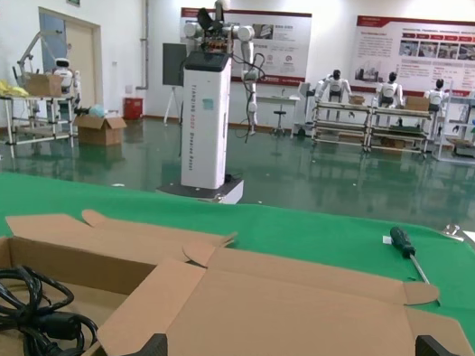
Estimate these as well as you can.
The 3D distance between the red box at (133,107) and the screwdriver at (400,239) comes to 701 cm.
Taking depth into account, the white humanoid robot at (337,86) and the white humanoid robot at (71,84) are 424 cm apart.
